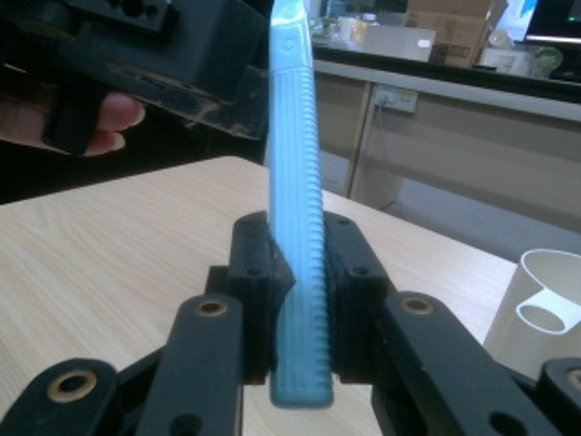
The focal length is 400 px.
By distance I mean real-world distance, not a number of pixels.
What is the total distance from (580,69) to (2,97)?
1.899m

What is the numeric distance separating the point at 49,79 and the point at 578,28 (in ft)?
5.884

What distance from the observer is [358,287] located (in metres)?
0.069

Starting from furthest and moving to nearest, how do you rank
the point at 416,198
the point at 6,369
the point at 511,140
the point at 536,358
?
the point at 416,198 > the point at 511,140 > the point at 6,369 > the point at 536,358

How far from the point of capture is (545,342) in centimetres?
19.9

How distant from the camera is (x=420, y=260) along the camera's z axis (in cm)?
44.2

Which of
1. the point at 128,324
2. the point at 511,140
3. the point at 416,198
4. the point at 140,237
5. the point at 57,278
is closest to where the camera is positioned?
the point at 128,324

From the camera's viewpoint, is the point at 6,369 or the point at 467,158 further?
the point at 467,158

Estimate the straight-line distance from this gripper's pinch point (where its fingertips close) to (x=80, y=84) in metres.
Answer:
0.136

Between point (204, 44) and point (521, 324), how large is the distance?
196 millimetres

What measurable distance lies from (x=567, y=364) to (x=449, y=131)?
1552 millimetres

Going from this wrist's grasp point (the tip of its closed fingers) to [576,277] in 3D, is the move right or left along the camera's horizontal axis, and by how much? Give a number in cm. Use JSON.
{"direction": "right", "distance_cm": 19.0}

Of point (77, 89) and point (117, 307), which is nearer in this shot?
point (77, 89)

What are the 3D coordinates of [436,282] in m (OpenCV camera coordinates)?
(0.144, 0.064, 0.406)

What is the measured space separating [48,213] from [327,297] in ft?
1.482

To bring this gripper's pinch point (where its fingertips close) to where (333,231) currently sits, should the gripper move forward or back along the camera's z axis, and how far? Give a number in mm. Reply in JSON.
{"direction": "back", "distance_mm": 31}

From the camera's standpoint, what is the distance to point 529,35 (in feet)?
5.026

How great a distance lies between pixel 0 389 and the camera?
0.228 meters

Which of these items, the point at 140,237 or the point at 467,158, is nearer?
the point at 140,237

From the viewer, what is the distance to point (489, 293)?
0.401 m

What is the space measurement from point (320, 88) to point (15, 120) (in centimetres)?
165.2

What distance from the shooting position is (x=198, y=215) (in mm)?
470

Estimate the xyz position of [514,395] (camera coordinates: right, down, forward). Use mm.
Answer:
(28, 22, 52)

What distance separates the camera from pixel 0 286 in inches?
12.18

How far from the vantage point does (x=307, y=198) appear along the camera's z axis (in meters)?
0.081

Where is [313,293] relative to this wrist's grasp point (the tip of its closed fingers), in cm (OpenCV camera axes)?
(0.5, 0.8, -3.7)

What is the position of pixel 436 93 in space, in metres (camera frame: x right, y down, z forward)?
(0.507, -0.436, 1.428)
